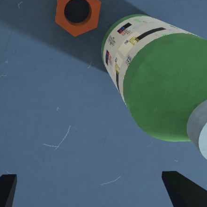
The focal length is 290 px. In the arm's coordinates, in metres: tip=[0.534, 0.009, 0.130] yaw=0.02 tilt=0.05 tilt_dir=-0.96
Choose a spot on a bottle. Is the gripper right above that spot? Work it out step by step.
Bottle: at (167, 81)
Where the gripper would land: (72, 68)
Offset right in the image ≈ 0.047 m
Offset up in the image ≈ 0.033 m (as if seen from straight overhead; perspective puts the point's pixel below the landing spot)
Image right, in the arm's axes = (cos(yaw), sin(yaw)) = (cos(0.02), sin(0.02)) = (1.000, 0.020)
Image up, in the arm's axes = (-sin(yaw), cos(yaw)) = (-0.020, 1.000)
Move = offset right × image right + offset up × image up = 0.047 × (1.000, 0.020) + 0.033 × (-0.020, 1.000) = (0.046, 0.034) m
New position = tip + move = (0.534, 0.009) + (0.046, 0.034) = (0.580, 0.043) m
Distance to move = √(0.046² + 0.034²) = 0.057 m
Lined up (within 0.02 m)? 0.057 ≥ 0.02, so no
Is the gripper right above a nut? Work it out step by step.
Nut: at (89, 19)
Where the gripper would land: (72, 68)
Offset right in the image ≈ 0.016 m
Offset up in the image ≈ 0.052 m
Image right, in the arm's axes = (cos(yaw), sin(yaw)) = (cos(0.02), sin(0.02)) = (1.000, 0.020)
Image up, in the arm's axes = (-sin(yaw), cos(yaw)) = (-0.020, 1.000)
Move = offset right × image right + offset up × image up = 0.016 × (1.000, 0.020) + 0.052 × (-0.020, 1.000) = (0.015, 0.052) m
New position = tip + move = (0.534, 0.009) + (0.015, 0.052) = (0.549, 0.061) m
Distance to move = √(0.015² + 0.052²) = 0.054 m
Lined up (within 0.02 m)? 0.054 ≥ 0.02, so no
